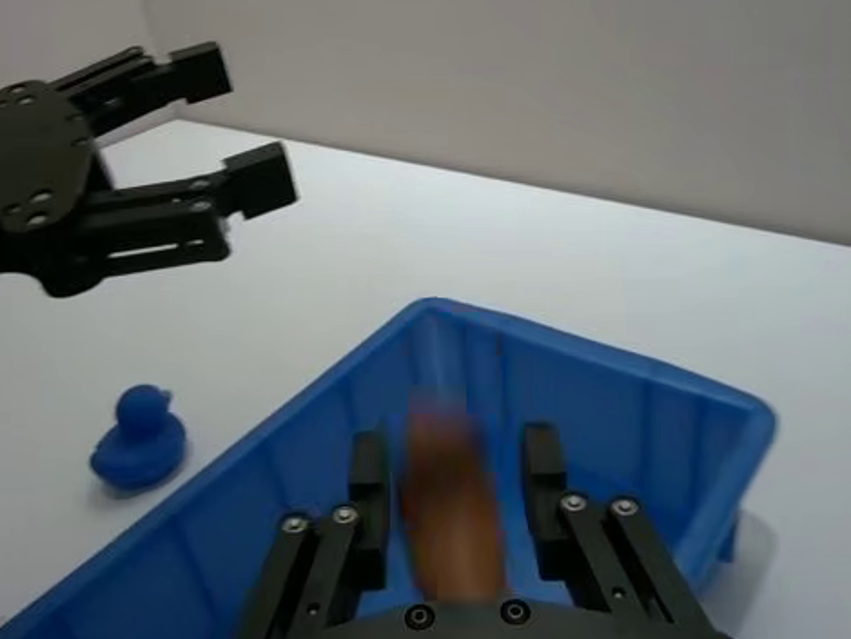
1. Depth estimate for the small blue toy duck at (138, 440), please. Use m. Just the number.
0.384
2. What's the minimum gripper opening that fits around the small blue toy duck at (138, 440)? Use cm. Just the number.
4.1
